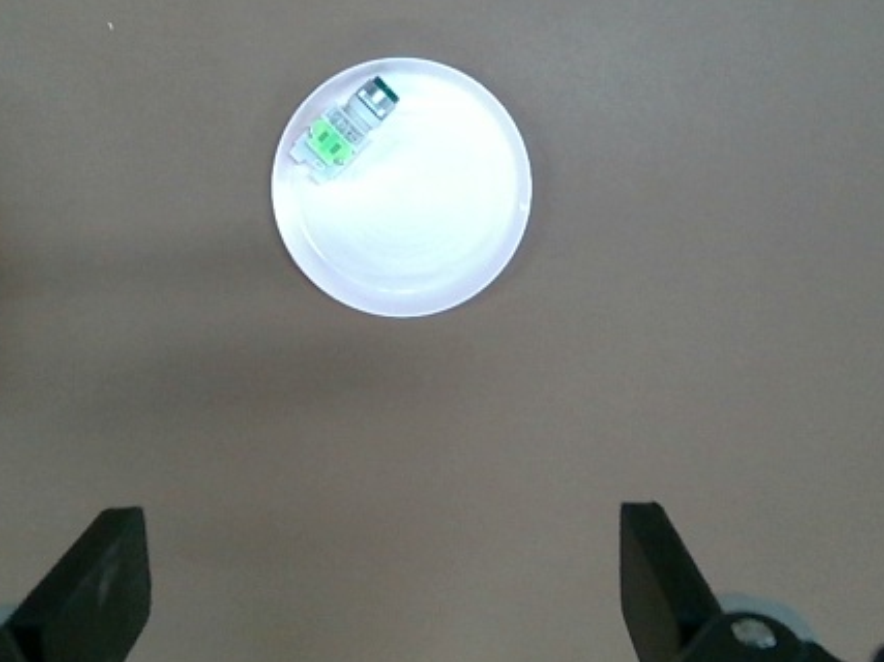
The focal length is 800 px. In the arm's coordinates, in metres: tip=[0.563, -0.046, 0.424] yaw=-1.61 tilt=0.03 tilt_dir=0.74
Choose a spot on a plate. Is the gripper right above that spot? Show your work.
Plate: pixel (402, 236)
Where the gripper would land: (429, 255)
Gap right in the image: about -0.019 m
Gap up in the image: about 0.014 m
Image right, in the arm's axes = (cos(yaw), sin(yaw)) = (cos(-1.61), sin(-1.61)) = (-0.039, -0.999)
Image up, in the arm's axes = (-sin(yaw), cos(yaw)) = (0.999, -0.039)
Move = gap right * image right + gap up * image up = -0.019 * (-0.039, -0.999) + 0.014 * (0.999, -0.039) = (0.015, 0.018) m
Goal = tip + move = (0.563, -0.046) + (0.015, 0.018) = (0.578, -0.028) m
Length of the move = sqrt(0.015^2 + 0.018^2) = 0.023 m
Lined up (within 0.02 m)? 0.023 >= 0.02, so no
